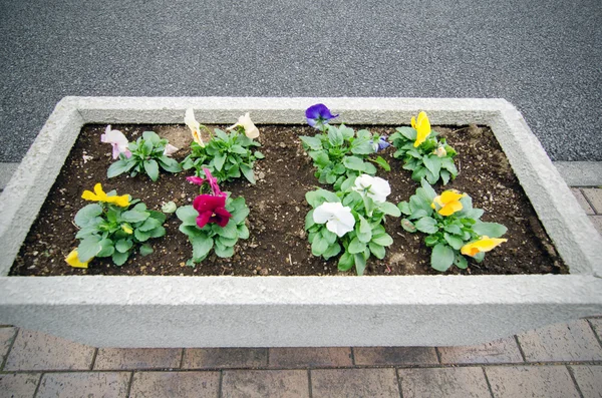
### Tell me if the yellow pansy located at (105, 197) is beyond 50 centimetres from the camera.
yep

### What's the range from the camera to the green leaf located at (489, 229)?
about 79.9 centimetres

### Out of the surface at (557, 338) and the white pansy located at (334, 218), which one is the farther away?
the surface at (557, 338)

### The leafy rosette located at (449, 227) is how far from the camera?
about 78.3 centimetres

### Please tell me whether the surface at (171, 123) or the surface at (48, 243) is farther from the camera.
the surface at (171, 123)

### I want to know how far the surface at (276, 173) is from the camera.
about 91.7 centimetres

